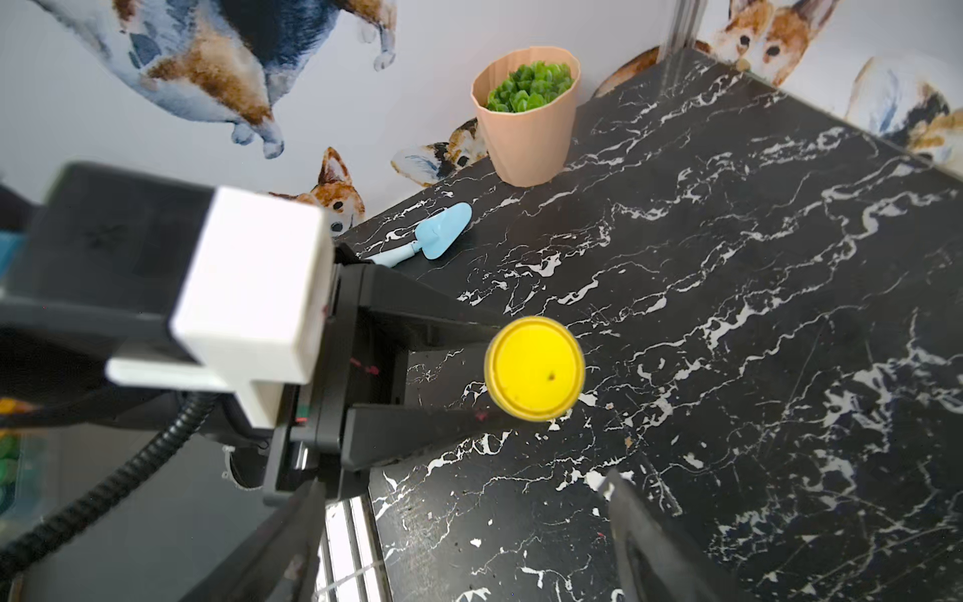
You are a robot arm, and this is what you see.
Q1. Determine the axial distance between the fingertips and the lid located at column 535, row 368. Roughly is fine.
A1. 0.03 m

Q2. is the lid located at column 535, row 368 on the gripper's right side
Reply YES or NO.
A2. YES

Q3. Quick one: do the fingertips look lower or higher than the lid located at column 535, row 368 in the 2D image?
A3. lower

